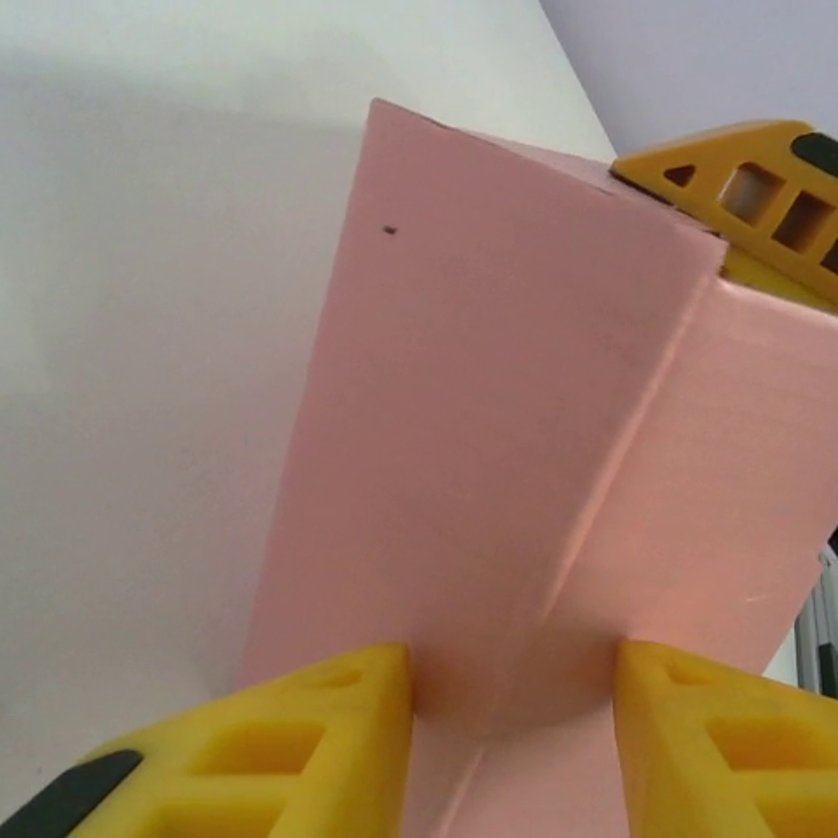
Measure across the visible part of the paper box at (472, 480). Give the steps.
Physical size ≈ 8.6 cm
Edge pixels: (307, 387), (774, 651)
Apparent size = sqrt((774 - 307)^2 + (651 - 387)^2) = 536 px
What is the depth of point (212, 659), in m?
0.123
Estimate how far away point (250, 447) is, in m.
0.149
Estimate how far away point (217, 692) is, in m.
0.121
